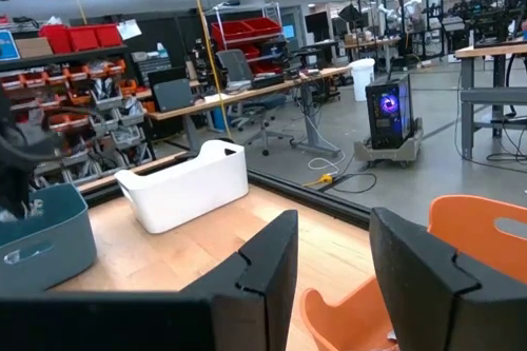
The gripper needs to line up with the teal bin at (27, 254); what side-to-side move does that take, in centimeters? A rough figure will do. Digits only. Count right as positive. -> -33
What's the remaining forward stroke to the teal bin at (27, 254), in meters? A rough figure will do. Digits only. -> 0.24
